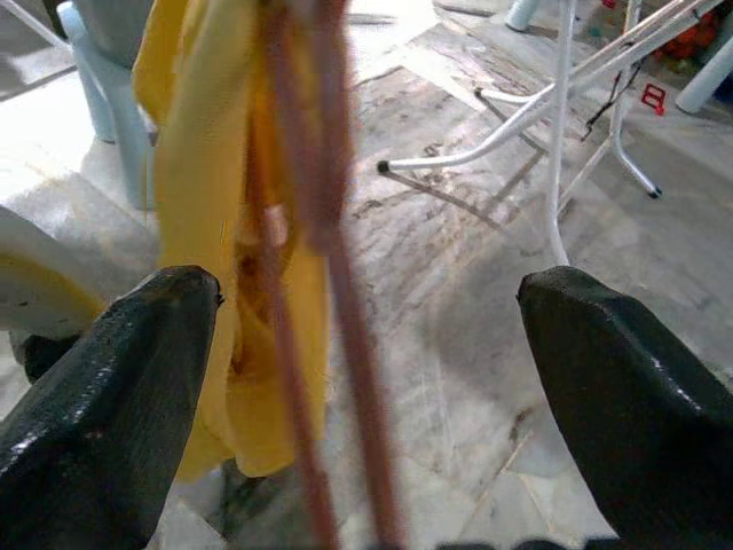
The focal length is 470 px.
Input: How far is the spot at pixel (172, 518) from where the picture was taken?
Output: 69.9 centimeters
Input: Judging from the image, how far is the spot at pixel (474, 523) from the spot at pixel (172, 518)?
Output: 47.8 centimeters
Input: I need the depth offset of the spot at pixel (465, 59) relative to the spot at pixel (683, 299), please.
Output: 43.5 centimeters
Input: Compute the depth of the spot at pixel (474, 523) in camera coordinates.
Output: 76.0 centimeters
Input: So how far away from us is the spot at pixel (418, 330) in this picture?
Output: 93.3 centimeters
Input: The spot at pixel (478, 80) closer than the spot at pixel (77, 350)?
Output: no
